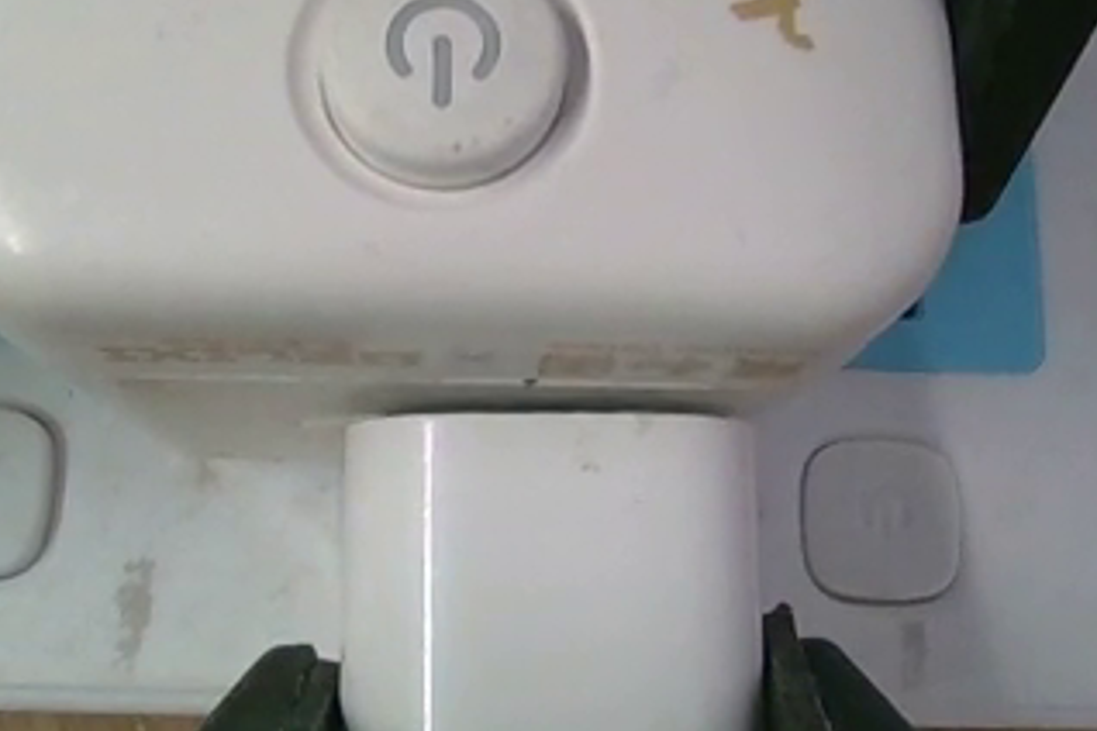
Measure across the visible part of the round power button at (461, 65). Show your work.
Physical size ~ 1.2 cm
Endpoints: (319, 65), (570, 65)
Size in the image = 570 - 319 = 251 px
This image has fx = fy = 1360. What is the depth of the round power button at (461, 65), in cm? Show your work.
Distance = focal length * physical size / size in the image = 1360 * 1.2 / 251 = 6.5 cm
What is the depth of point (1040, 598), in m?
0.126
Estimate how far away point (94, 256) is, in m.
0.064
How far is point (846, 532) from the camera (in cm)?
12.5
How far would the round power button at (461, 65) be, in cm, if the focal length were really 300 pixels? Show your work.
Distance = focal length * physical size / size in the image = 300 * 1.2 / 251 = 1.4 cm
